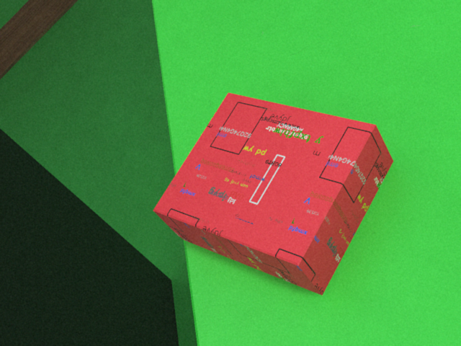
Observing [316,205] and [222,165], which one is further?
[222,165]

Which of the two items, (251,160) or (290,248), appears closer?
(290,248)

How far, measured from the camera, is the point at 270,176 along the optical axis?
36.1 cm

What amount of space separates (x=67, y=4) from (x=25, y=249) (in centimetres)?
121.5

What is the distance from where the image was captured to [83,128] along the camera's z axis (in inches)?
66.28

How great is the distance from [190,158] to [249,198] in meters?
0.049

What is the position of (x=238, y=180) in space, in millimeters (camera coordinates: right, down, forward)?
(4, 4, 368)

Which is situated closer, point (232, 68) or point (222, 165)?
point (222, 165)

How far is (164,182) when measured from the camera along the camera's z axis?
1.476m

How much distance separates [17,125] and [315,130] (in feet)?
5.084

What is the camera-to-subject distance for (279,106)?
38.4 cm

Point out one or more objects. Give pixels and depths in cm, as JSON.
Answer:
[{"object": "box", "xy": [277, 188], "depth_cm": 35.5}]

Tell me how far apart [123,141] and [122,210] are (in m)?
0.185

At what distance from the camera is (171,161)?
1501mm

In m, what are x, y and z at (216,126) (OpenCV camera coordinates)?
(-0.008, -0.025, 0.396)

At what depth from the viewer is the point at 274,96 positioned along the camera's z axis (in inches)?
17.21

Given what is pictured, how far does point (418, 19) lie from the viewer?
421mm

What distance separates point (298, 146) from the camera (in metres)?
0.364
